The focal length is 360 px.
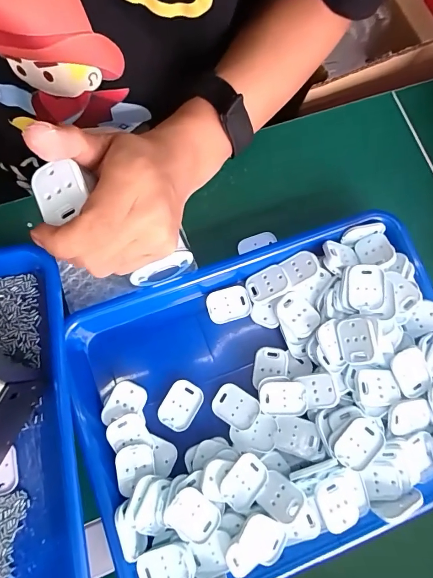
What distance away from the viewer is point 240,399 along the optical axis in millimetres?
317

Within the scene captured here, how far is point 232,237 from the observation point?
1.181 ft

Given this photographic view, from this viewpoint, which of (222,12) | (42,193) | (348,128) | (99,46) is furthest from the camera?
(348,128)

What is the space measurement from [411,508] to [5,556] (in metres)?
0.321

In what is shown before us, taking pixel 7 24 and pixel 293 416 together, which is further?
pixel 293 416

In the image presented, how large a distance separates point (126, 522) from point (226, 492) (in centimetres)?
8.0

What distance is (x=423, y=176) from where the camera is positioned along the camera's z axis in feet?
1.307

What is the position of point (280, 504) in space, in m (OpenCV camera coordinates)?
(0.050, 0.170, 0.284)

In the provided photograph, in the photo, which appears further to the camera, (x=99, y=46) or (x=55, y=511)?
(x=55, y=511)

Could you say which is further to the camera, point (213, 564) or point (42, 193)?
point (213, 564)

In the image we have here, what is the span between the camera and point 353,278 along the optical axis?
1.056 feet

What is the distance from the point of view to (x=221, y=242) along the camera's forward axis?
0.357 m

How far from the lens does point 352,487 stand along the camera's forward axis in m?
0.293

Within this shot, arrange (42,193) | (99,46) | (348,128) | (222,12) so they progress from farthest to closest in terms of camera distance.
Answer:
(348,128) → (222,12) → (99,46) → (42,193)

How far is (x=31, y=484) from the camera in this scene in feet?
0.978

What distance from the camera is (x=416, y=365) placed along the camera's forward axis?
0.312 metres

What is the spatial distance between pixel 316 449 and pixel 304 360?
7.5 centimetres

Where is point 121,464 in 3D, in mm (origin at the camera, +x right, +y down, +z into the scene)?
(-78, 143, 294)

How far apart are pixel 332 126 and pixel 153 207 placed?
282 millimetres

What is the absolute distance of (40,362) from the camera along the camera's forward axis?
31.7 cm

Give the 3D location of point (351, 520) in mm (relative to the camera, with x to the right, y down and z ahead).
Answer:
(106, 182, 284)

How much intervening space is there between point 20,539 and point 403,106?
56.1 centimetres

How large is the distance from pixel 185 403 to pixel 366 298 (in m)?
0.183
